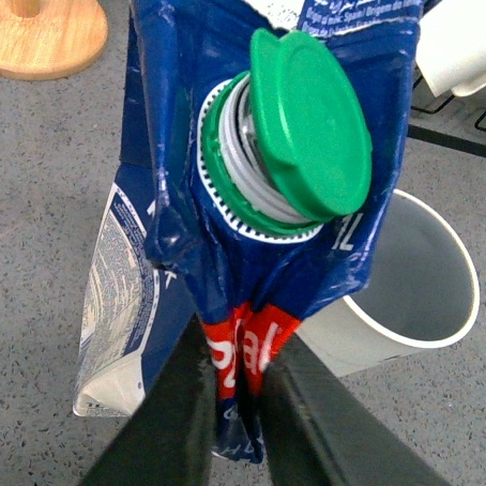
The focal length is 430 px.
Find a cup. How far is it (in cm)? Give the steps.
Location: (419, 304)
Endpoints: (354, 372), (452, 230)
Apparent size = sqrt((452 - 354)**2 + (372 - 230)**2) = 173 px
Real size ~ 8.5 cm
Distance from the camera = focal length * real size / apparent size = 430 * 8.5 / 173 = 21.1 cm
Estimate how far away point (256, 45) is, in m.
0.064
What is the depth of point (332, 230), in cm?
7.5
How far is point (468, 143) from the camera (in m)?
0.418
